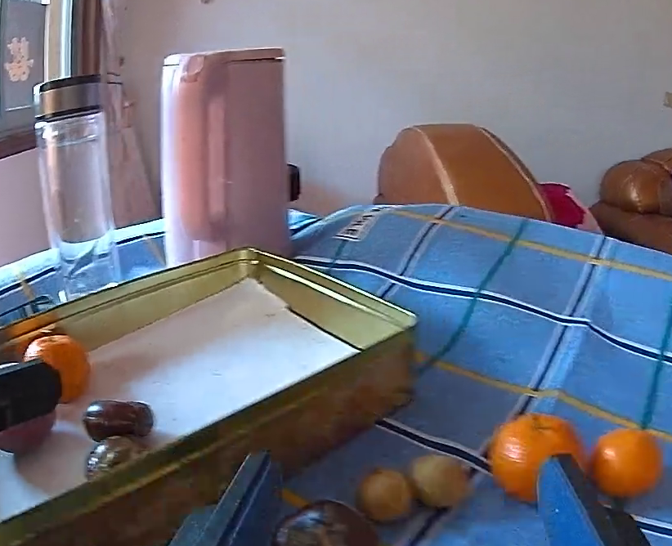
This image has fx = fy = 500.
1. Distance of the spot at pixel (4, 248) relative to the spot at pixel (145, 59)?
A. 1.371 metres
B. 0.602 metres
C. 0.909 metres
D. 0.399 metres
A.
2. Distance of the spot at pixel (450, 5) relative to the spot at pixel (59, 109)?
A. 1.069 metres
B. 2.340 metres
B.
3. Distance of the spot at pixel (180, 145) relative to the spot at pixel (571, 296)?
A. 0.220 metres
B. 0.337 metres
B.
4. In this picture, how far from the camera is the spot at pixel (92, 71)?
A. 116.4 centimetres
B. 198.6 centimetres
B.
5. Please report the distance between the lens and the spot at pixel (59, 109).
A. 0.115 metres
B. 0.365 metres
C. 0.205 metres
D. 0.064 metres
B.
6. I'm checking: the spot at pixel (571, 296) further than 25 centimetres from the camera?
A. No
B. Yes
B.
